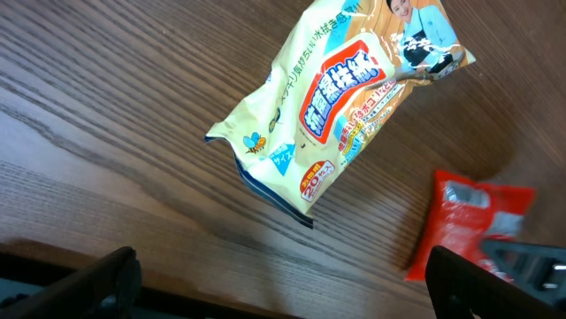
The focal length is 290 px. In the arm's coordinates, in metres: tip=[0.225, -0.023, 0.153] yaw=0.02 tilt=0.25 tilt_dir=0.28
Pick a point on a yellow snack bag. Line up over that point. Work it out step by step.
Yellow snack bag: at (368, 48)
Spot straight below the gripper: (241, 142)
Error right in the picture ≈ 0.094 m
Error up in the picture ≈ 0.064 m
Picture right, in the arm's axes = (cos(yaw), sin(yaw)) = (cos(0.02), sin(0.02)) = (1.000, 0.020)
Picture up, in the arm's axes = (-sin(yaw), cos(yaw)) = (-0.020, 1.000)
Move = error right × picture right + error up × picture up = 0.094 × (1.000, 0.020) + 0.064 × (-0.020, 1.000) = (0.093, 0.066) m
Goal = tip + move = (0.225, -0.023) + (0.093, 0.066) = (0.318, 0.043) m
Distance to move = √(0.093² + 0.066²) = 0.114 m
Already lined up (within 0.02 m)? 0.114 ≥ 0.02, so no
